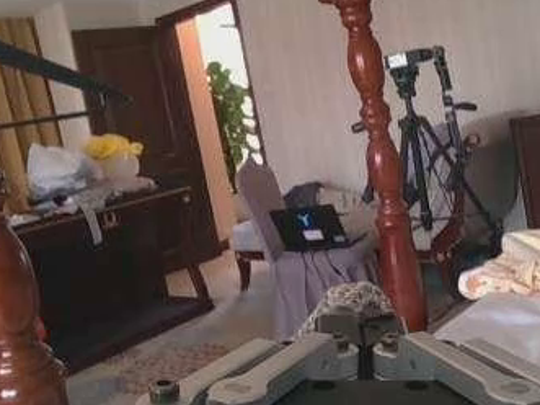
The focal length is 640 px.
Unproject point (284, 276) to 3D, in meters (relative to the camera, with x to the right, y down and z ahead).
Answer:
(0.074, 0.354, 3.086)

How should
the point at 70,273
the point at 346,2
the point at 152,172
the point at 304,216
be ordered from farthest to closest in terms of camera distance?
the point at 152,172 → the point at 70,273 → the point at 304,216 → the point at 346,2

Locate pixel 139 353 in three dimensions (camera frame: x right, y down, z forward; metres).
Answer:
(-0.681, 0.794, 3.465)

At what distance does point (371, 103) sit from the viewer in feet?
4.682

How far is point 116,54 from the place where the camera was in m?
5.125

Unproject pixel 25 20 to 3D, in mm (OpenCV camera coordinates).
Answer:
(-1974, -1479, 5283)

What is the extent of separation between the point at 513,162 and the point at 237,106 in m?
2.725

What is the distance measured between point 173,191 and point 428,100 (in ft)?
5.459

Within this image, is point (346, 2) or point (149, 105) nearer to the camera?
point (346, 2)

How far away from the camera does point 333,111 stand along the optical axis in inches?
174.45

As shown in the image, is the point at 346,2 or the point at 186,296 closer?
the point at 346,2

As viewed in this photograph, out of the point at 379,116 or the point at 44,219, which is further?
the point at 44,219

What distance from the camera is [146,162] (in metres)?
5.231

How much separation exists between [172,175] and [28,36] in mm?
1613

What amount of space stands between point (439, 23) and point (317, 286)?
6.048ft

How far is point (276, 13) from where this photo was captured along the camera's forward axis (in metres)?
4.571

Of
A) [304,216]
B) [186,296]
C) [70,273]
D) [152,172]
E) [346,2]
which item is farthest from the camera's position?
[152,172]

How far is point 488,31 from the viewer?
357.1 centimetres

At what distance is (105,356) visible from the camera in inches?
135.77

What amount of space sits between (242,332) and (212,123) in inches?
107.79

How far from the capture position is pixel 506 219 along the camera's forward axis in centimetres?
375.7

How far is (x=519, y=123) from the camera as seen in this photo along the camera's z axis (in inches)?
123.94

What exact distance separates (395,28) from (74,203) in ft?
7.170
